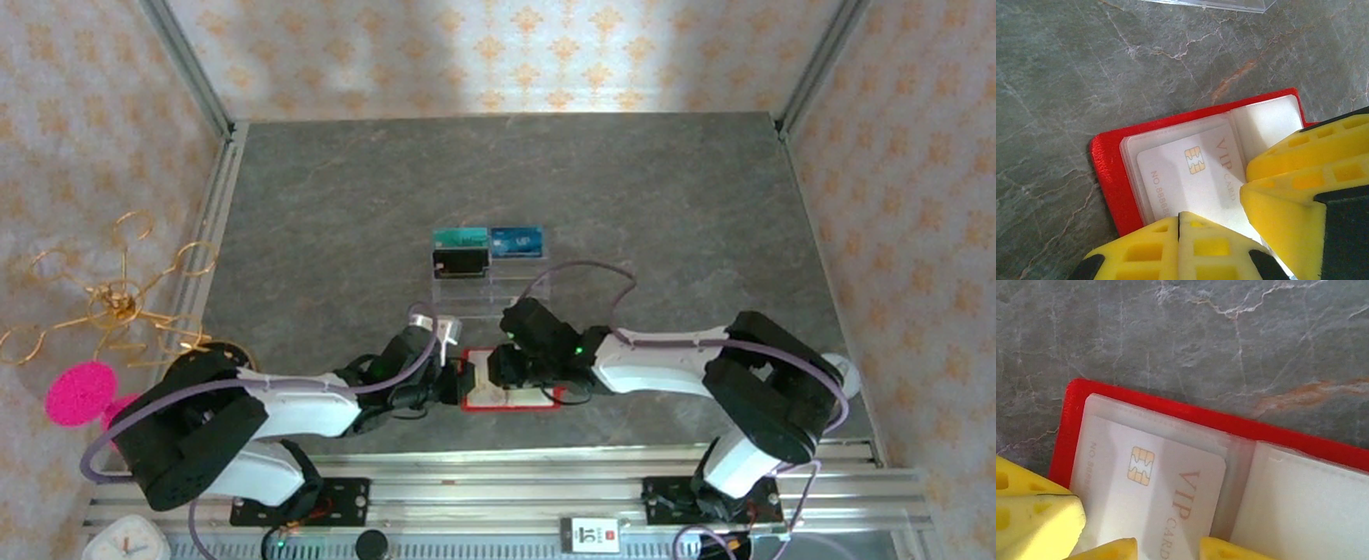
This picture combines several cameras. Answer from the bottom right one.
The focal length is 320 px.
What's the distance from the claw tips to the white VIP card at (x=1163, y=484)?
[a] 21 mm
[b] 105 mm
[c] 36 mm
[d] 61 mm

[a]

